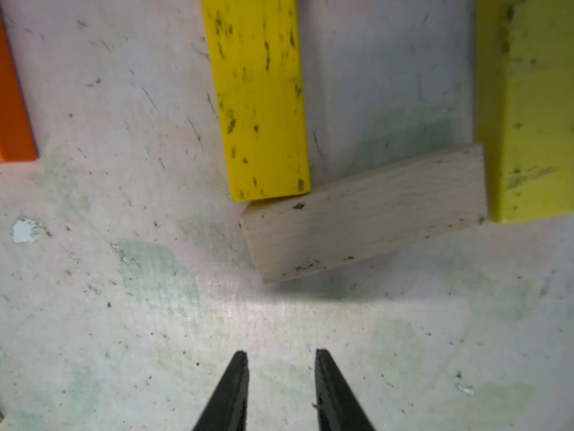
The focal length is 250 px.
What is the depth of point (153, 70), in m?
0.095
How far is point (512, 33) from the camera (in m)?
0.077
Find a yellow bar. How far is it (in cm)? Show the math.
Location: (249, 23)
Edge pixels: (217, 98), (302, 89)
Span in the image = √((302 − 217)² + (98 − 89)²) = 85 px
Real span ≈ 2.9 cm
Depth = focal length × real span ÷ span in the image = 250 × 2.9 ÷ 85 = 8.5 cm
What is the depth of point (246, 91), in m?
0.082
